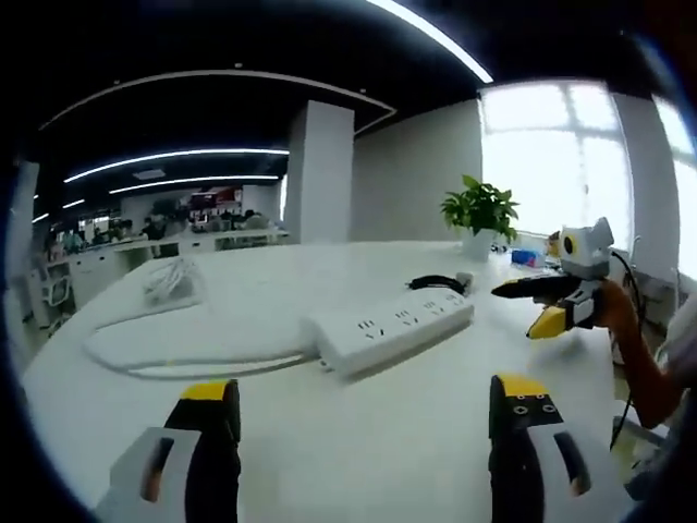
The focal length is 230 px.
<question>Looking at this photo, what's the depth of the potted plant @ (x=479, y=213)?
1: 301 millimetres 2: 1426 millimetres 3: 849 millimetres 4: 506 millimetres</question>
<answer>3: 849 millimetres</answer>
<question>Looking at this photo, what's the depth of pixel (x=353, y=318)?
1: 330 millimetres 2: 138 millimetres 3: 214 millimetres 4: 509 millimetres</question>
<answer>3: 214 millimetres</answer>
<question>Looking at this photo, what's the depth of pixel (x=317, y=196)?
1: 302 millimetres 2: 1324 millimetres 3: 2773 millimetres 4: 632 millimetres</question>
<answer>3: 2773 millimetres</answer>
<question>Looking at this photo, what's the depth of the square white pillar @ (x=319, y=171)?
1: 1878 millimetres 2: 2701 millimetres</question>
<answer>2: 2701 millimetres</answer>
